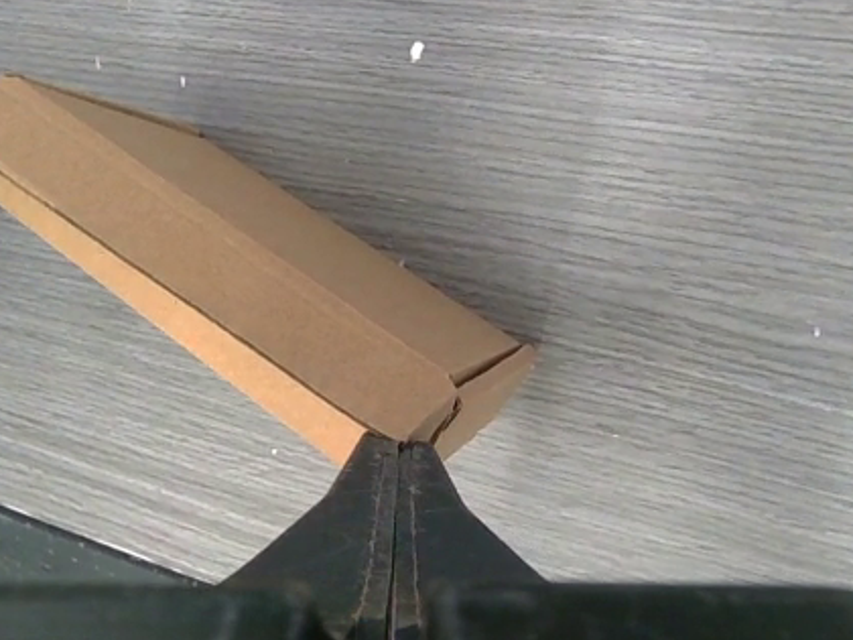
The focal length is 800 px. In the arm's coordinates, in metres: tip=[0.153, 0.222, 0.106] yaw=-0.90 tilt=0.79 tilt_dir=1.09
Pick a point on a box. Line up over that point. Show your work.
Box: pixel (348, 348)
Spot straight below the gripper: (474, 408)
Error right in the picture ≈ -0.011 m
Error up in the picture ≈ 0.019 m
Picture right, in the arm's axes = (cos(yaw), sin(yaw)) = (cos(-0.90), sin(-0.90)) = (0.622, -0.783)
Picture up, in the arm's axes = (-sin(yaw), cos(yaw)) = (0.783, 0.622)
Move = error right · picture right + error up · picture up = -0.011 · (0.622, -0.783) + 0.019 · (0.783, 0.622) = (0.008, 0.020) m
Goal = tip + move = (0.153, 0.222) + (0.008, 0.020) = (0.161, 0.242) m
Distance to move = √(0.008² + 0.020²) = 0.022 m
Lined up before the move (within 0.02 m)? 0.022 ≥ 0.02, so no
